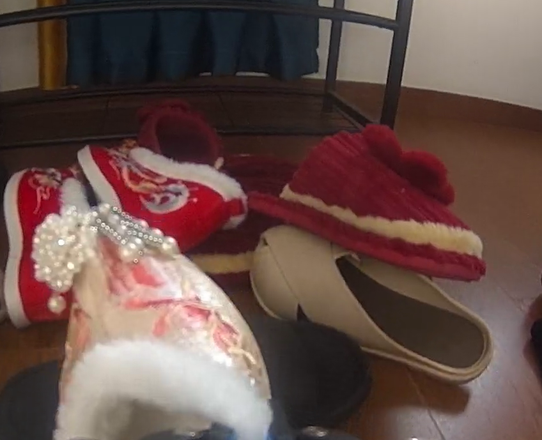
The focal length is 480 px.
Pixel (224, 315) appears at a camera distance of 6.3 in.
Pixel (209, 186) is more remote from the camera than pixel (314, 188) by 2.8 in.
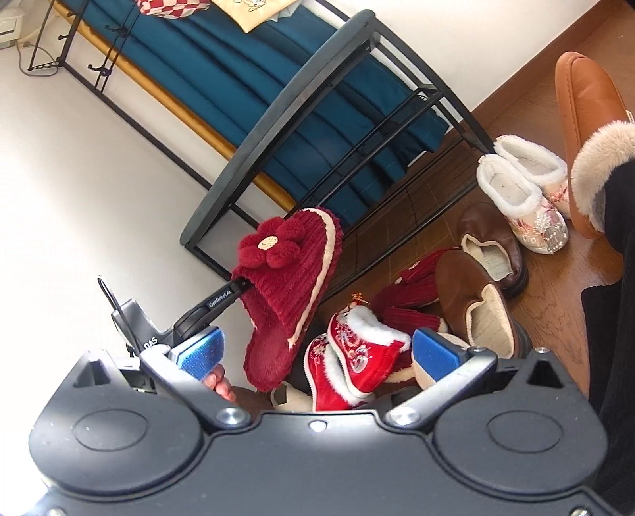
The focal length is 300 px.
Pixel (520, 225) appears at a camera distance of 16.0 in.
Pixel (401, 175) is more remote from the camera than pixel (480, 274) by 20.0 in.
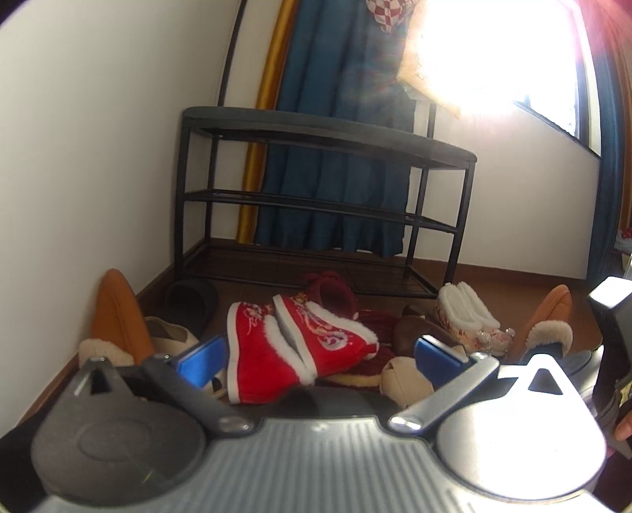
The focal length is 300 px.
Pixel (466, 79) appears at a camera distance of 38.0 in.
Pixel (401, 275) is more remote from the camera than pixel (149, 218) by 19.3 in.
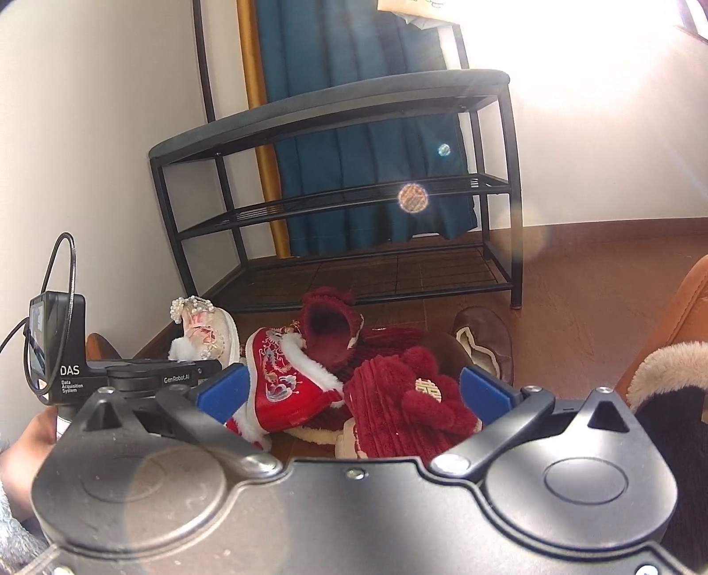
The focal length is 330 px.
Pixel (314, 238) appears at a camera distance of 38.7 in.
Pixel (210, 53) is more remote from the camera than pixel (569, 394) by 15.4 in.
